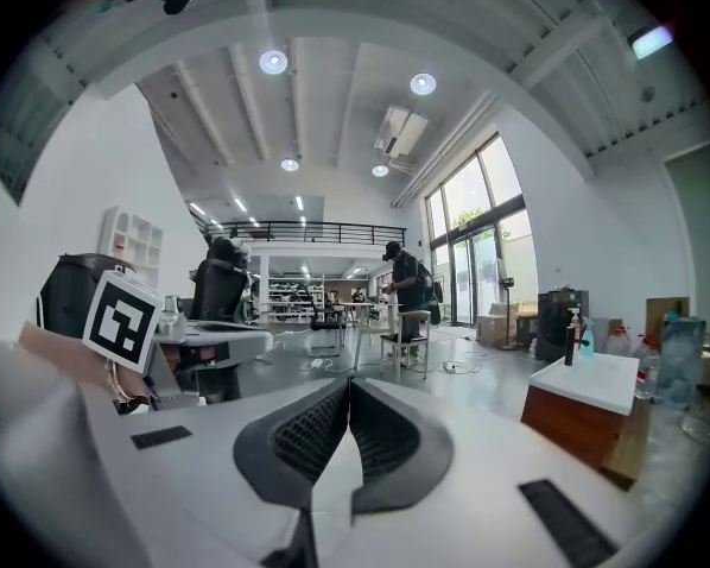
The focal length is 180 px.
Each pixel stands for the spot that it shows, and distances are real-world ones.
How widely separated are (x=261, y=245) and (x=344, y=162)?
4.396 metres

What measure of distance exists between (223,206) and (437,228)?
897.1cm

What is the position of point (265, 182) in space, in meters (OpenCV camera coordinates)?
(-3.524, -4.032, 6.110)

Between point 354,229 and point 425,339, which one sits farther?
point 354,229

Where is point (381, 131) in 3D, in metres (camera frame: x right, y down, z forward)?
(0.750, -4.209, 4.065)

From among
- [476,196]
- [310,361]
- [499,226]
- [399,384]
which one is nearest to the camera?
[399,384]

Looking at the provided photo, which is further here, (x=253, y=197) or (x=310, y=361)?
(x=253, y=197)

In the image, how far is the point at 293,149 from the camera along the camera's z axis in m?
5.520

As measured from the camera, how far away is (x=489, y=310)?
310.0 centimetres

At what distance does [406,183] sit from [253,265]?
6.731m

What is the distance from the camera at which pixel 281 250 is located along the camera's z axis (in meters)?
5.919

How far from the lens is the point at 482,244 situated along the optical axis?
3869mm

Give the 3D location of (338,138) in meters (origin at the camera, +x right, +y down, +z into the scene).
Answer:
(-0.524, -4.939, 5.113)

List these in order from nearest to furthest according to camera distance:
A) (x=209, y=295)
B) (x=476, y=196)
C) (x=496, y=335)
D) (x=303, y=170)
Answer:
(x=209, y=295), (x=496, y=335), (x=476, y=196), (x=303, y=170)

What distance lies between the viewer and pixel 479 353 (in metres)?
2.287

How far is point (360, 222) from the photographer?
675.3cm

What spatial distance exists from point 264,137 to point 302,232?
3750 millimetres

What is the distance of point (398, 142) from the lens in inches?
168.66

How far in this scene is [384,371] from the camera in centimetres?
193.1

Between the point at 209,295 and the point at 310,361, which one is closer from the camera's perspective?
the point at 209,295

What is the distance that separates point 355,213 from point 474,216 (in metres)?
4.210

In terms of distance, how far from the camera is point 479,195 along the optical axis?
380.5cm

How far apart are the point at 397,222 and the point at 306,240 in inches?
144.07
